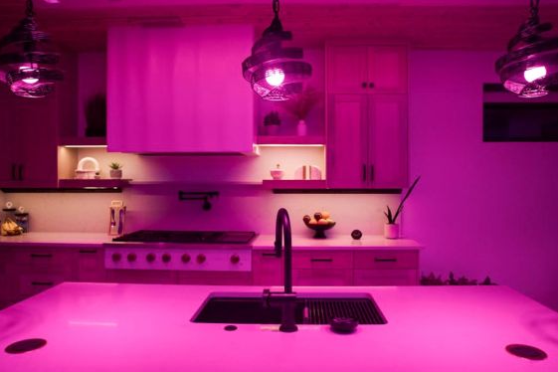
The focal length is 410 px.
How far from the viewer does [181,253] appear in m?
3.38

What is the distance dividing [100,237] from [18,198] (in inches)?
45.1

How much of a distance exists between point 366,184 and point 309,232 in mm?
744

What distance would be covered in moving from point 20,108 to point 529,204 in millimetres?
4928

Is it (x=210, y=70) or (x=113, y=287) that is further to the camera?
(x=210, y=70)

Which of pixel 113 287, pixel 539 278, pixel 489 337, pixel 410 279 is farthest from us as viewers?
pixel 539 278

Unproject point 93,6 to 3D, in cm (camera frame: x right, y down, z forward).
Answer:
(-142, -137, 313)

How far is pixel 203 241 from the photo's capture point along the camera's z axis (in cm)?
340

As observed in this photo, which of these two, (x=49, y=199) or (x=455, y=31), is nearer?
(x=455, y=31)

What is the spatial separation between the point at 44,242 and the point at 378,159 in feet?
9.73

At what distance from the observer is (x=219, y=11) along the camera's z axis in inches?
128

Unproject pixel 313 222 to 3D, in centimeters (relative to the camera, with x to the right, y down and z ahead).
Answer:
(32, 33, 367)

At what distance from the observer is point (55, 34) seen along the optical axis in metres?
3.61

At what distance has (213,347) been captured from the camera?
1285 millimetres

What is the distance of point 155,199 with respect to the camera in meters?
4.08

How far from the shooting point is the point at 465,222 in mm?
3969

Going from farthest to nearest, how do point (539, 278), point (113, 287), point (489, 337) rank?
point (539, 278) > point (113, 287) > point (489, 337)

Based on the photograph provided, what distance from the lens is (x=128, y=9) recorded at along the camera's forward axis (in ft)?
10.6

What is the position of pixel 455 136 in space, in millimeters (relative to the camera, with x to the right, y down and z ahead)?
(1733, -484, 3969)

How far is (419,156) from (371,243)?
1110 mm

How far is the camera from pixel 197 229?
405cm

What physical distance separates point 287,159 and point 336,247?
3.57ft

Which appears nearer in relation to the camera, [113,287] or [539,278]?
[113,287]
